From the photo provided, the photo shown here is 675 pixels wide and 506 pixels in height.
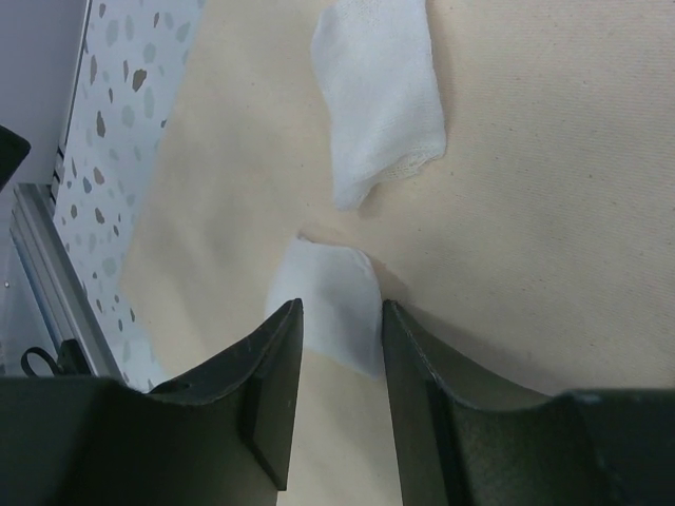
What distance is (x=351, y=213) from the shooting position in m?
0.16

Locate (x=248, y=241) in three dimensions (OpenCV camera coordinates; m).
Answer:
(-0.047, -0.008, 0.199)

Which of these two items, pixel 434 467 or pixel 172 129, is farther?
pixel 172 129

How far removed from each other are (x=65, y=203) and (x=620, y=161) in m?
0.42

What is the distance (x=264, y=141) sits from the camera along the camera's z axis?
184mm

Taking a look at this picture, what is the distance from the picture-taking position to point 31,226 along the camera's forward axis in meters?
0.43

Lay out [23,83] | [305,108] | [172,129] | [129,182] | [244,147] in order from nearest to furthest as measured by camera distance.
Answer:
[305,108] → [244,147] → [172,129] → [129,182] → [23,83]

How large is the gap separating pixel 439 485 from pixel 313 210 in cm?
12.0

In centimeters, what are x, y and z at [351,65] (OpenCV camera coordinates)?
(0.2, -6.9, 14.8)

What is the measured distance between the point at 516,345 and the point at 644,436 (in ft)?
0.31

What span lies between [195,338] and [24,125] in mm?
333

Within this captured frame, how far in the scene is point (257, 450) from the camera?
0.07 m

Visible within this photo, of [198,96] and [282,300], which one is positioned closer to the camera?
[282,300]

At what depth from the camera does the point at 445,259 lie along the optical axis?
134 millimetres

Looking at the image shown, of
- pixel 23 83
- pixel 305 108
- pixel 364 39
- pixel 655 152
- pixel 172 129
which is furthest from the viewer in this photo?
pixel 23 83

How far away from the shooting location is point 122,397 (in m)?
0.04

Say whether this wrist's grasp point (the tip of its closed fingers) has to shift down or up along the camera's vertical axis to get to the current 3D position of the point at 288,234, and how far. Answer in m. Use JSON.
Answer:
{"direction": "up", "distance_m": 0.029}

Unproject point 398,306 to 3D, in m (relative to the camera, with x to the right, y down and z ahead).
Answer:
(0.017, 0.015, 0.133)

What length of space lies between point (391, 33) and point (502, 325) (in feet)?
0.33

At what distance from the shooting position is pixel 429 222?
136mm

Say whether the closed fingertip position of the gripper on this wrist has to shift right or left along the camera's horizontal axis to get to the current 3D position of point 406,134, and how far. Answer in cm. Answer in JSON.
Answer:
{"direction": "right", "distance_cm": 2.1}

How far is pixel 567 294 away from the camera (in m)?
0.11

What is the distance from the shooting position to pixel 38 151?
1.394 ft

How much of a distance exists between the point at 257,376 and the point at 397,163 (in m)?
0.09

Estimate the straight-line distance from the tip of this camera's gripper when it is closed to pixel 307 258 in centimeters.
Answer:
3.3

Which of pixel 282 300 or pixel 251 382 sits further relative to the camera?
pixel 282 300

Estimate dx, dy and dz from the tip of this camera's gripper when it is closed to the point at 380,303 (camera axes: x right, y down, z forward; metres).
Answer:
(0.014, -0.002, 0.003)
